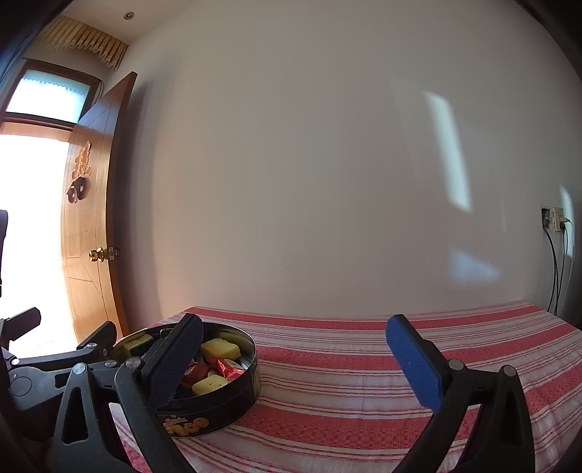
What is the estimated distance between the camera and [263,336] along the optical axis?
508 mm

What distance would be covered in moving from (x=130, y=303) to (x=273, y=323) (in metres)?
0.804

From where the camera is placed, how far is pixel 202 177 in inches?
27.18

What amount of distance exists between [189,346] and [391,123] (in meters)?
0.665

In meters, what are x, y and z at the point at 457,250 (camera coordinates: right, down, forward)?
(0.449, 0.000, 0.493)

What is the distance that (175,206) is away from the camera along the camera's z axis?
28.91 inches

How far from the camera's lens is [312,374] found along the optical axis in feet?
1.106

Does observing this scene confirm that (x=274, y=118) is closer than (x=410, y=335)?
No

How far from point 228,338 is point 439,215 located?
58.7 cm

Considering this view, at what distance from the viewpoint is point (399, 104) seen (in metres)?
0.496

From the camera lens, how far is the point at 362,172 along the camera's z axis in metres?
0.551

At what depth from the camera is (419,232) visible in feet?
1.713

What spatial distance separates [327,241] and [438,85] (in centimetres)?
62.9

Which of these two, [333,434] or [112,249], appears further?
[112,249]

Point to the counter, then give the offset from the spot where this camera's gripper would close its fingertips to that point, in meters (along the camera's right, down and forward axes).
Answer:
(364, 418), offset (0.090, 0.178, 0.086)

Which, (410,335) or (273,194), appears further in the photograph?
(273,194)

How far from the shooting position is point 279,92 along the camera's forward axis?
59.1 centimetres

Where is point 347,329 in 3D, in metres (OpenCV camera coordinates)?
(0.134, 0.194, 0.512)
